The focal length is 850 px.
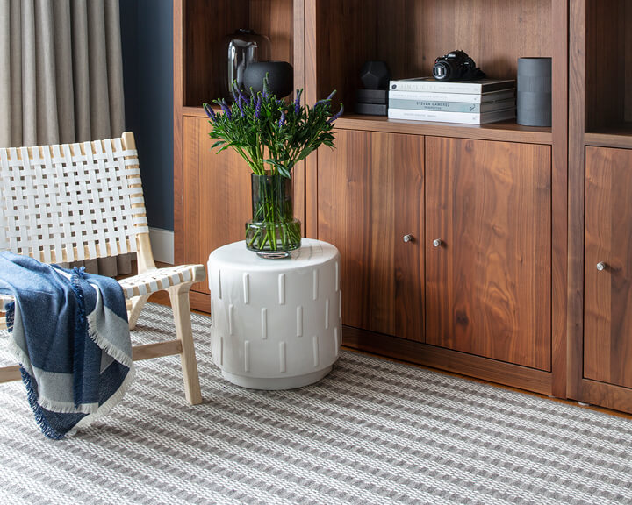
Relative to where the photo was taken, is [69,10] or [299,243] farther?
[69,10]

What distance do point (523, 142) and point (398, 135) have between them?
383 mm

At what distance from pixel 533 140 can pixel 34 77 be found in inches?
72.8

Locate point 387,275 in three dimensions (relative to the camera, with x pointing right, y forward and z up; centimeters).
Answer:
(22, 256, -7)

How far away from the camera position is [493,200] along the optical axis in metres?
2.30

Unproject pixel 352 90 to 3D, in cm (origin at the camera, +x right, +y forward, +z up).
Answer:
(12, 274, 52)

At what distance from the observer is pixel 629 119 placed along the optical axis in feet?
7.79

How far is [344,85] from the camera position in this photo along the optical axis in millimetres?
2705

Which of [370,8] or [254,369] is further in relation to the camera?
[370,8]

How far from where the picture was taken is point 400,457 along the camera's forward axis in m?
2.01

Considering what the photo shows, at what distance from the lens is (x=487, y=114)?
2.41 metres

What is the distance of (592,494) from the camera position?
183 centimetres

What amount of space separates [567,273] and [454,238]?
13.3 inches

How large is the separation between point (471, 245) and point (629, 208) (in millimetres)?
453

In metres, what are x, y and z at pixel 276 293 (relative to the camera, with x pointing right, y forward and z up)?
(-0.10, 2.28, -0.11)

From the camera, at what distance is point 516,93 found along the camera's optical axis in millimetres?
2514

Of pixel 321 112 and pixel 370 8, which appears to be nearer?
pixel 321 112

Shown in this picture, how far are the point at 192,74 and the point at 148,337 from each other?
3.01 ft

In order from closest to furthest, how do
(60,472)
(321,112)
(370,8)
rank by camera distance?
(60,472)
(321,112)
(370,8)

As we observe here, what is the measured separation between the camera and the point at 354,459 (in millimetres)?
1994

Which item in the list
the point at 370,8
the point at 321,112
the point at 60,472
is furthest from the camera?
the point at 370,8

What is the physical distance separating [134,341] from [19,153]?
70cm

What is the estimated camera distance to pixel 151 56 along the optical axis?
353 cm
